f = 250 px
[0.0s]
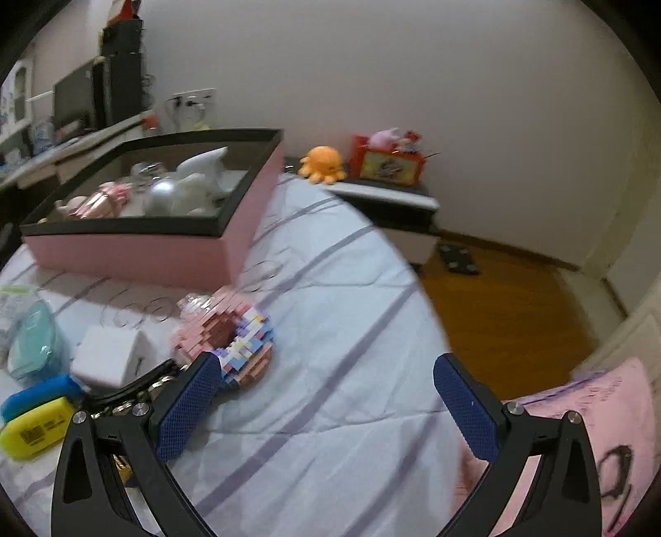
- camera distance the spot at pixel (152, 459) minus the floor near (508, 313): -44.7 inches.
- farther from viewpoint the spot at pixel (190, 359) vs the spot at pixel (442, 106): The spot at pixel (442, 106).
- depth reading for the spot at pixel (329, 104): 39.6 inches.
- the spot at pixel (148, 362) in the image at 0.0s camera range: 4.7 inches.
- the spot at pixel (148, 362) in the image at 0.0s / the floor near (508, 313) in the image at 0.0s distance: 61.7 inches.
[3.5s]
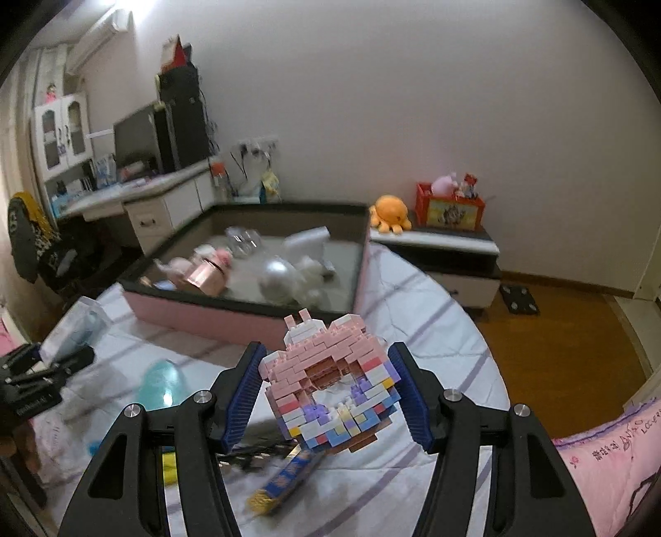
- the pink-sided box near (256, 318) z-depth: 8.0 inches.
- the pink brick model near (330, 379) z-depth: 3.9 inches.
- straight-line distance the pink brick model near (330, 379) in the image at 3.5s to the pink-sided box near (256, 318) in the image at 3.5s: 4.8 inches.
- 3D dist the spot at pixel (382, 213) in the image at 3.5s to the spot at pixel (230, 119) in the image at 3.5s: 38.8 inches.
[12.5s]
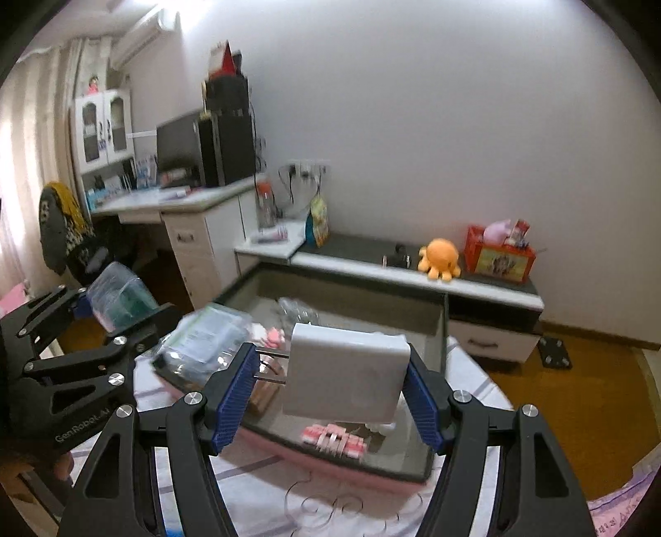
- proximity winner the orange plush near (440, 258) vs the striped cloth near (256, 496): The striped cloth.
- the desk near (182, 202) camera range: 37.0 inches.
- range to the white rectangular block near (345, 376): 3.8 inches.
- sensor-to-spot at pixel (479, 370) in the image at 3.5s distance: 7.6 inches.
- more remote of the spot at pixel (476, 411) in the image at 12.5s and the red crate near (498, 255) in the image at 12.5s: The red crate near (498, 255) in the image at 12.5s.
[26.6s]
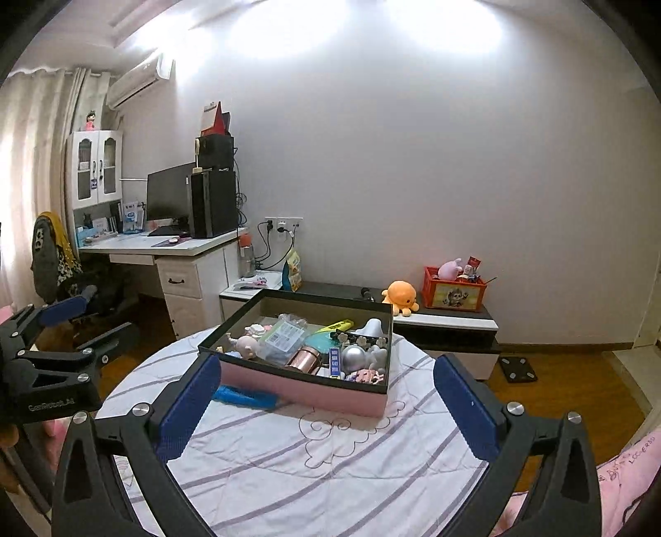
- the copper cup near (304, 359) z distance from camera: 13.7 inches.
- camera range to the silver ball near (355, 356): 14.1 inches.
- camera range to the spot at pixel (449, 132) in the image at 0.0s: 42.4 inches.
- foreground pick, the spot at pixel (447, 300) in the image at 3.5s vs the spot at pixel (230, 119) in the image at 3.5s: The spot at pixel (447, 300) in the image at 3.5s.
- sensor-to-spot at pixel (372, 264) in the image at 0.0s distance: 7.9 inches.
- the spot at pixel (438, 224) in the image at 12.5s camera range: 45.6 inches.
